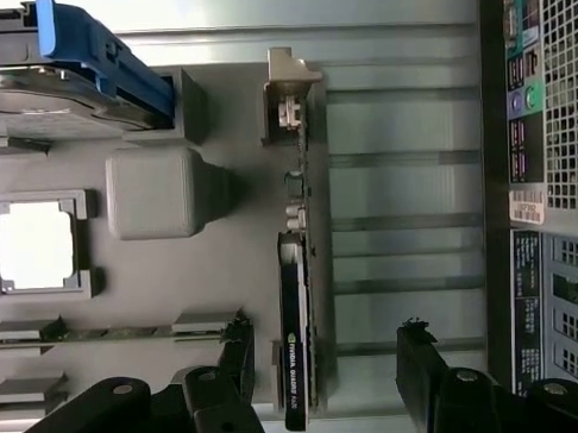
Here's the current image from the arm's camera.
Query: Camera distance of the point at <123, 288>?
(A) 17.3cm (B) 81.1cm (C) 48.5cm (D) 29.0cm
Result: D
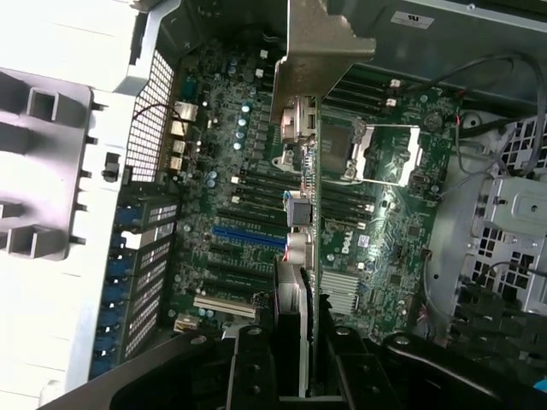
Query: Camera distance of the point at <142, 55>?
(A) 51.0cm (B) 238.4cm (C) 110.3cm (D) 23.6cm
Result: D
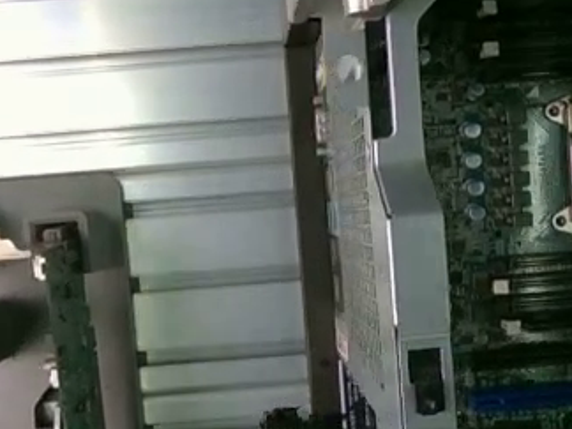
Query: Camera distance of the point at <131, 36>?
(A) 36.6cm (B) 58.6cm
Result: A
